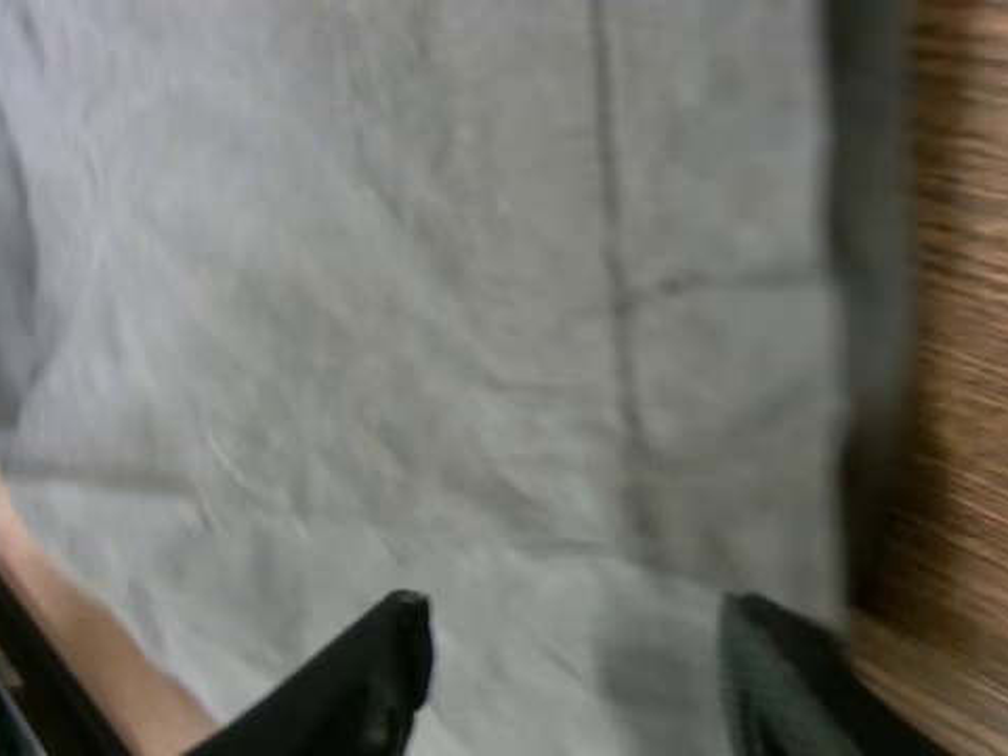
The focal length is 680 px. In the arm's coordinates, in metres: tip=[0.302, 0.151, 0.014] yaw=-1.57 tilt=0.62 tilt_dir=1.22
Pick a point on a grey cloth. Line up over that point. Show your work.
Grey cloth: pixel (435, 345)
Where the gripper would land: (665, 548)
Error right in the picture ≈ -0.054 m
Error up in the picture ≈ 0.029 m
Picture right, in the arm's axes = (cos(yaw), sin(yaw)) = (cos(-1.57), sin(-1.57)) = (0.001, -1.000)
Picture up, in the arm's axes = (-sin(yaw), cos(yaw)) = (1.000, 0.001)
Move = error right × picture right + error up × picture up = -0.054 × (0.001, -1.000) + 0.029 × (1.000, 0.001) = (0.029, 0.054) m
Target = tip + move = (0.302, 0.151) + (0.029, 0.054) = (0.331, 0.205) m
Distance to move = √(0.029² + 0.054²) = 0.061 m
Lined up before moving (within 0.02 m)? 0.061 ≥ 0.02, so no
